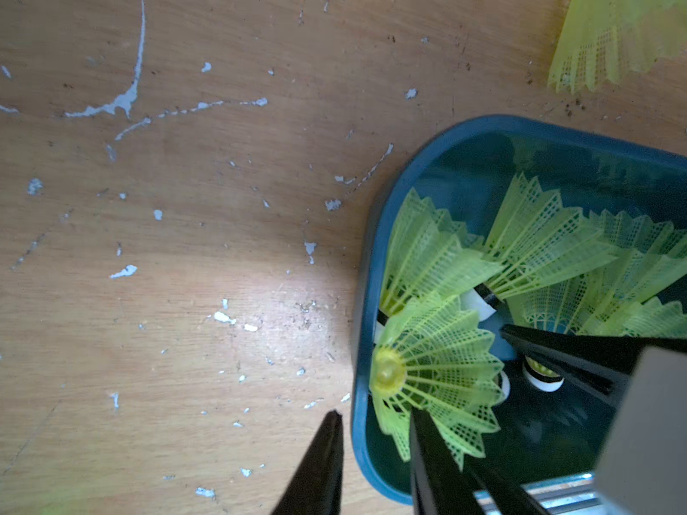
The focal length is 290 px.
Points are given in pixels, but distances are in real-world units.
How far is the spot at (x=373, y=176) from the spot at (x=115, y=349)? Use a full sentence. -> Taking depth into account, the spot at (x=373, y=176) and the spot at (x=115, y=349) are 16.4 cm apart.
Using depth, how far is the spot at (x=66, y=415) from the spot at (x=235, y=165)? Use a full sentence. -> A string stretched from the spot at (x=66, y=415) to the spot at (x=235, y=165) would measure 15.6 cm.
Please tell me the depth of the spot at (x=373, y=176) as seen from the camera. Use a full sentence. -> The estimated depth of the spot at (x=373, y=176) from the camera is 16.2 cm.
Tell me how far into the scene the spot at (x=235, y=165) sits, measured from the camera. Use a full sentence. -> As far as I can tell, the spot at (x=235, y=165) is 15.1 cm from the camera.
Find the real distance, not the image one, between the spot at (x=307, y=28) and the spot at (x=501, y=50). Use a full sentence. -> The straight-line distance between the spot at (x=307, y=28) and the spot at (x=501, y=50) is 10.8 cm.
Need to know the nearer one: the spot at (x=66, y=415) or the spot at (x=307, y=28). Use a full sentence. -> Of the spot at (x=307, y=28) and the spot at (x=66, y=415), the one nearer the lens is the spot at (x=307, y=28).
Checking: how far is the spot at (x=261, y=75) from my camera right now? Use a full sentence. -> The spot at (x=261, y=75) appears at a camera distance of 14.3 cm.
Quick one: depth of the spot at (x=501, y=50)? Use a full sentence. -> Looking through the camera, the spot at (x=501, y=50) is about 15.6 cm away.
